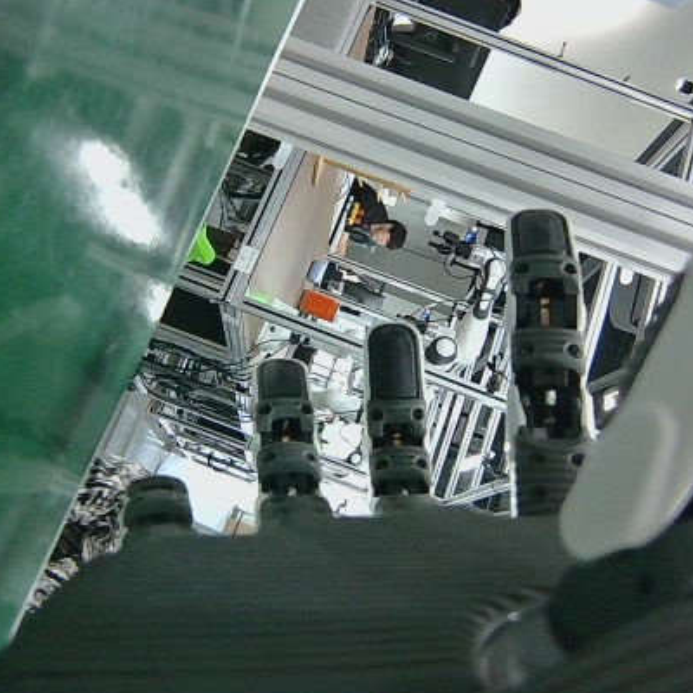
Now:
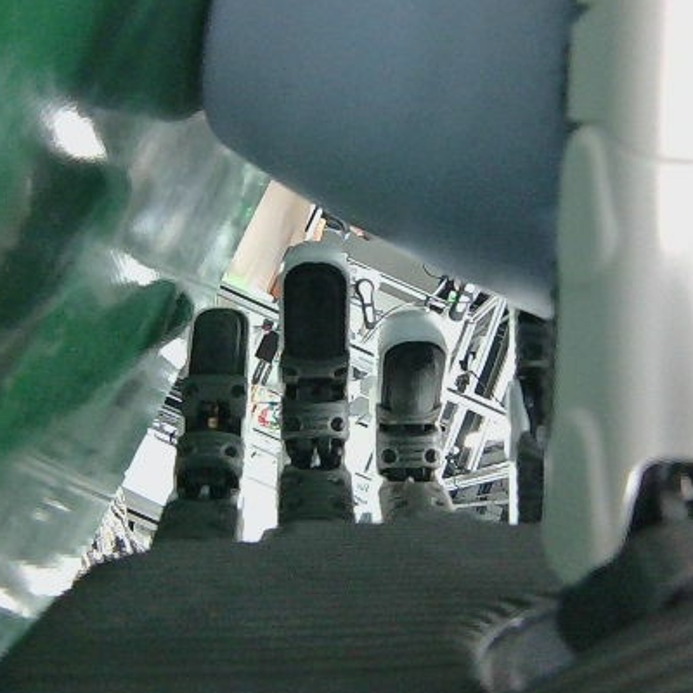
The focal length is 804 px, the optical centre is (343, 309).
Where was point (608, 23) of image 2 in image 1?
moved
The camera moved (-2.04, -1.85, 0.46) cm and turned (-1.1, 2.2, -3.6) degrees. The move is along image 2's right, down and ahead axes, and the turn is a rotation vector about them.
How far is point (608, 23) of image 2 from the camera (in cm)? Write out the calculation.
In image 1: it moved, so can't triangulate
Depth ≈ 7.2 cm
